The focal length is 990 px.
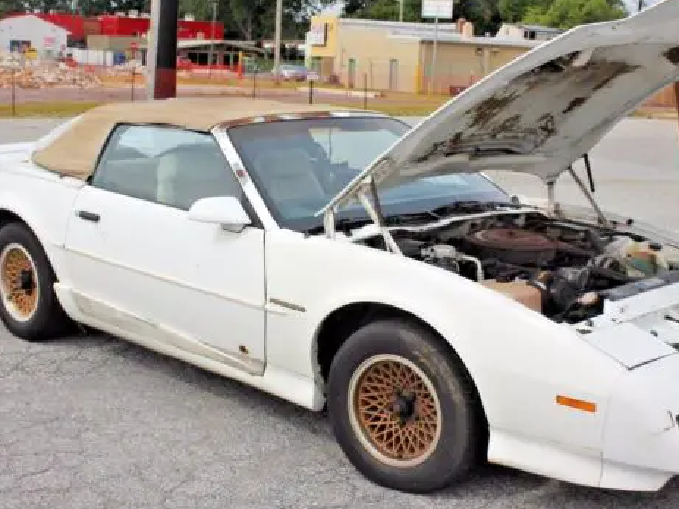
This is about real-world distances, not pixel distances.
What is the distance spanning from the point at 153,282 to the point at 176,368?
0.74m

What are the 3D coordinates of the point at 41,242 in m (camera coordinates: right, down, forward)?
(-1.60, -0.06, 5.39)

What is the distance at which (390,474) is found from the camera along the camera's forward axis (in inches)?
150

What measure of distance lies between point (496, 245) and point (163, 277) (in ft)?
5.11

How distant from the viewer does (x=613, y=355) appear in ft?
11.0

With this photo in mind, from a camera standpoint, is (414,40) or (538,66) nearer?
(538,66)

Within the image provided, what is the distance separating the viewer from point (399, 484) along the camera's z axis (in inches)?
149

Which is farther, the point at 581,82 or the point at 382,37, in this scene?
the point at 382,37

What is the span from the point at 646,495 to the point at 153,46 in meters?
10.1

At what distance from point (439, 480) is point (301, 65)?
7735cm

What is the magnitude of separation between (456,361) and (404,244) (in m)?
0.87

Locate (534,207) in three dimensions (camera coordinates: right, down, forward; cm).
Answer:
(108, -26, 540)

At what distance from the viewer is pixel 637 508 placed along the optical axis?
12.1 ft

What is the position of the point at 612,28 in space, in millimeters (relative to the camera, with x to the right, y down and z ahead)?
(1019, -845, 3639)

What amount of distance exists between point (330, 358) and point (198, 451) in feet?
2.23

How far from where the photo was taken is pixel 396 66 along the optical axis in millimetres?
54948

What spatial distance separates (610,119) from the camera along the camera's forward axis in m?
4.96

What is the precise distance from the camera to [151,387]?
5000 mm

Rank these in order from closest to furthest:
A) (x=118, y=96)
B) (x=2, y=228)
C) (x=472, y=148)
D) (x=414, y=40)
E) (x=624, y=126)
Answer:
(x=472, y=148) < (x=2, y=228) < (x=624, y=126) < (x=118, y=96) < (x=414, y=40)

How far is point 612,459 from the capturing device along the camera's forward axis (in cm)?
331

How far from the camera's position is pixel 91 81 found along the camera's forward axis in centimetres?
4738

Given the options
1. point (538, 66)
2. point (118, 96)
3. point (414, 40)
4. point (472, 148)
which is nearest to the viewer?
point (538, 66)
